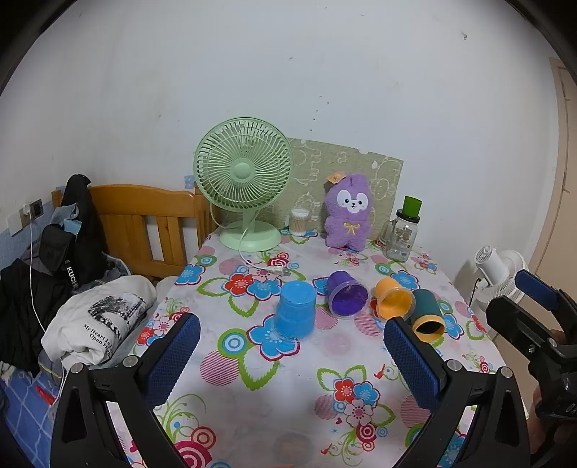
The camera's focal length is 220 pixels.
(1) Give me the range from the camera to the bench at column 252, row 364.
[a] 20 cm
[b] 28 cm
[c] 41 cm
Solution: b
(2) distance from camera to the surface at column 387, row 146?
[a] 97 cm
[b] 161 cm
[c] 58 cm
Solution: c
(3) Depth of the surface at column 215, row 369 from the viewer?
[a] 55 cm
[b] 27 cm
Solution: b
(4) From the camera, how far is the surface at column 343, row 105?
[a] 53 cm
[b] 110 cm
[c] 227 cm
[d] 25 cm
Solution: a
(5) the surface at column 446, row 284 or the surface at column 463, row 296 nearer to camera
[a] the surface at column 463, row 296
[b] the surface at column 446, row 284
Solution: b
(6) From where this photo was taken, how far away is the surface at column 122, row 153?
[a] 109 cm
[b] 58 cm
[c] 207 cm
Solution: b
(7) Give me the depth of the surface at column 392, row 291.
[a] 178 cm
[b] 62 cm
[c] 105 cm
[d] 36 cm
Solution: d
